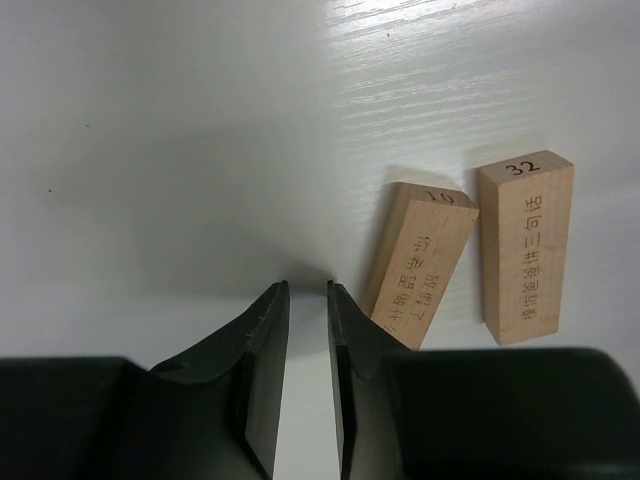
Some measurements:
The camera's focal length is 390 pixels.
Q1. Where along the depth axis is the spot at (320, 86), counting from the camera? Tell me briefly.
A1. Estimated at 11.2 cm.

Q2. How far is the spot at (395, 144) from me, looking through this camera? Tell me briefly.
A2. Approximately 12.3 cm.

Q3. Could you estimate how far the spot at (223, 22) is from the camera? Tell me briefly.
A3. Roughly 10.1 cm.

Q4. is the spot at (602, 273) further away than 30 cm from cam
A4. no

